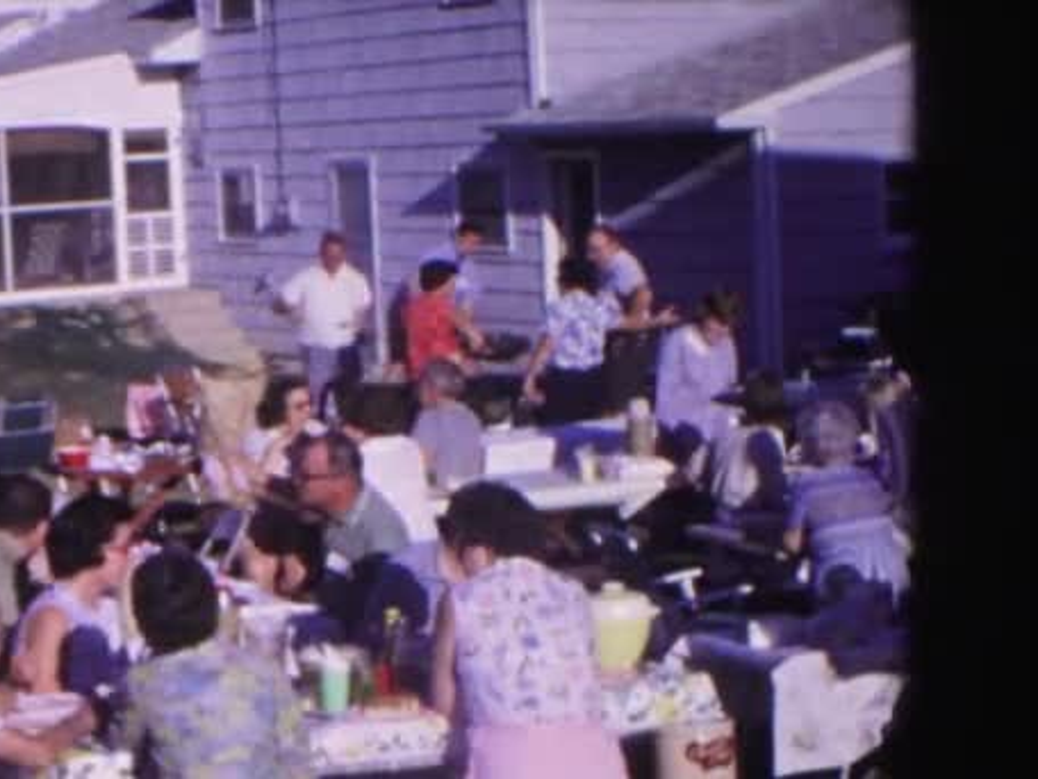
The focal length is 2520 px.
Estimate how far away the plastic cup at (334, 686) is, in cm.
655.5
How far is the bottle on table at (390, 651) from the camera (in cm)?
684.8
